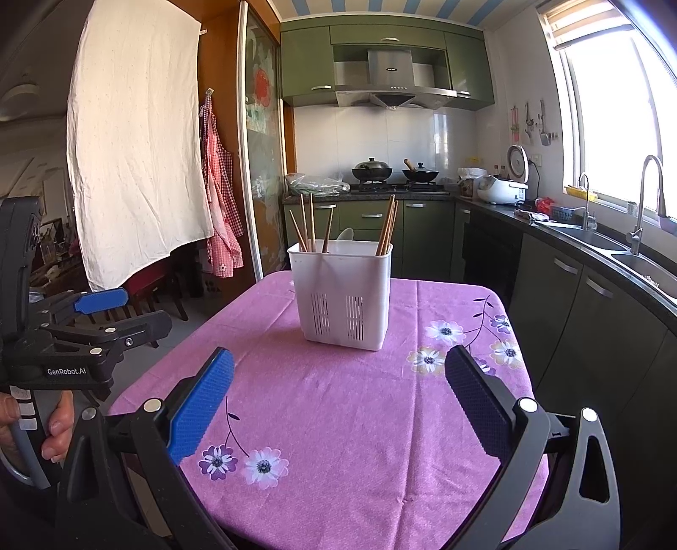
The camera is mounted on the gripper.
[request] Camera-wise, the spot at column 192, row 224 or the holder seen at column 343, row 292, which is closer?
[reply] The holder seen at column 343, row 292
[request] Find the depth of the spot at column 500, row 159. (Unit: meters)
[reply] 1.66 m
[request] what is distance of the spot at column 344, row 166 to the camera
(Unit: meters)
[reply] 2.19 m
[request] Work out how much farther the spot at column 444, row 161 lies from the camera than the spot at column 434, row 479 does. (Unit: meters)
[reply] 1.90 m
[request] How far into the scene is the spot at column 359, row 268, counting from the camera? (Unit: meters)
[reply] 0.34 m
[request] The holder seen at column 343, row 292 and the spot at column 192, row 224: distance? (Unit: meters)
[reply] 1.20 m
[request] how far is the spot at column 344, row 166 from the spot at column 434, row 479 in real life
(Unit: meters)
[reply] 2.34 m
[request] I'd like the distance from the camera to the spot at column 502, row 163. (Unit: meters)
[reply] 1.64 m
